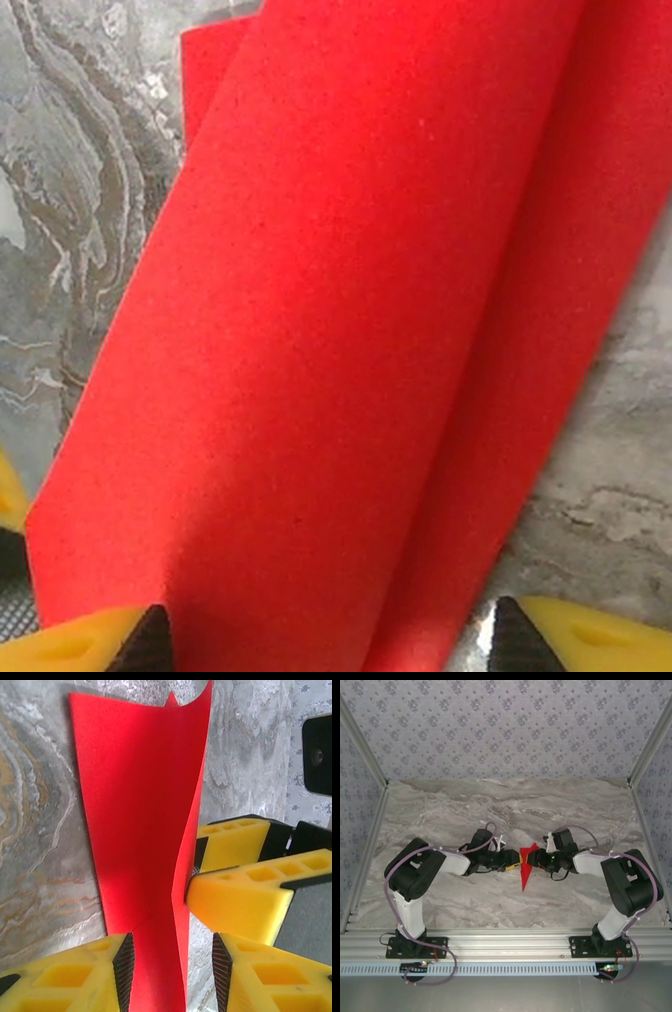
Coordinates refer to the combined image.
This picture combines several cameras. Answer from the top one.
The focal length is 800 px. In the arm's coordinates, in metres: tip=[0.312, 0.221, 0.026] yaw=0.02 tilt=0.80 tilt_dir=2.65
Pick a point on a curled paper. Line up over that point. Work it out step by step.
Curled paper: at (383, 255)
Spot straight below the gripper: (333, 639)
Offset right in the picture ≈ 0.012 m
Offset up in the picture ≈ 0.045 m
Picture right, in the arm's axes = (cos(yaw), sin(yaw)) = (cos(0.02), sin(0.02)) = (1.000, 0.020)
Picture up, in the arm's axes = (-sin(yaw), cos(yaw)) = (-0.020, 1.000)
Move = offset right × picture right + offset up × picture up = 0.012 × (1.000, 0.020) + 0.045 × (-0.020, 1.000) = (0.011, 0.045) m
Goal = tip + move = (0.312, 0.221) + (0.011, 0.045) = (0.323, 0.266) m
Distance to move = √(0.011² + 0.045²) = 0.046 m
Lined up before the move (within 0.02 m)? 0.046 ≥ 0.02, so no
